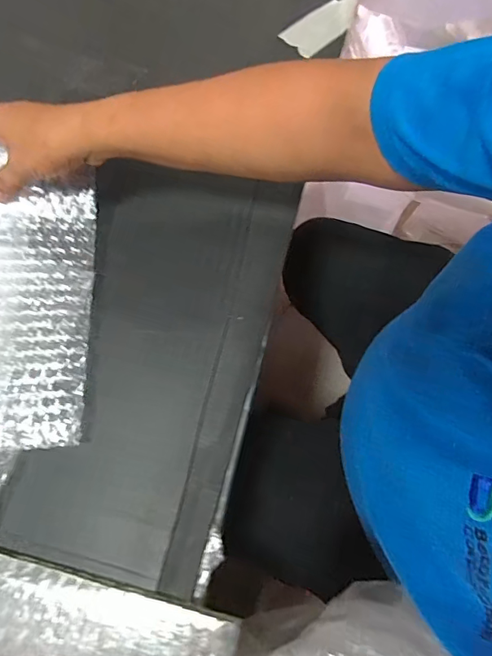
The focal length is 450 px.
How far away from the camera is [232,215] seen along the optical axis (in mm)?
429

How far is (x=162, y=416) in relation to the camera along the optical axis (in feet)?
1.24

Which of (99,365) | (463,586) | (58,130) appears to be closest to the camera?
(463,586)

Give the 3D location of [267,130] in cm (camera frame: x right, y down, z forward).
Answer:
(1.6, -14.2, 31.2)

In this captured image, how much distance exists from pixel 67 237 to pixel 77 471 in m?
0.19

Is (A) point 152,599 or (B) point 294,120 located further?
(A) point 152,599

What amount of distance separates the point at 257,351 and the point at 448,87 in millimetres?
244

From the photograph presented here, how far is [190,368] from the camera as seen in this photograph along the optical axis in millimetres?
387

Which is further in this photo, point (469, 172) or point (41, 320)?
point (41, 320)

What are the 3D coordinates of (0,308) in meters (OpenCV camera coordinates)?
(-0.198, -0.018, 0.382)

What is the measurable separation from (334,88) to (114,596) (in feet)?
1.25

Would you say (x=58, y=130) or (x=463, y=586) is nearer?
(x=463, y=586)

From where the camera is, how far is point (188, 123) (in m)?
0.31

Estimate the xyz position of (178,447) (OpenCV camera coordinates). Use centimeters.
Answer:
(-5.2, 9.2, 37.3)

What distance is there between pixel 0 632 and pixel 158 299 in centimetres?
24.5

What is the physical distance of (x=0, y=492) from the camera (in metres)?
0.35

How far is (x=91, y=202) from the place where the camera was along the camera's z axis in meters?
0.40

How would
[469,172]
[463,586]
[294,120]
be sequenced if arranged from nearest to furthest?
1. [463,586]
2. [469,172]
3. [294,120]

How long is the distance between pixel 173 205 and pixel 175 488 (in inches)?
9.65

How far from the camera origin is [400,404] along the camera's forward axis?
29.5 cm

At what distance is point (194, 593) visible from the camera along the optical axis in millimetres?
347

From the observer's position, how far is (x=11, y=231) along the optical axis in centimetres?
39.4

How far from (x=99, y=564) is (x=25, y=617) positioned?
0.05 m
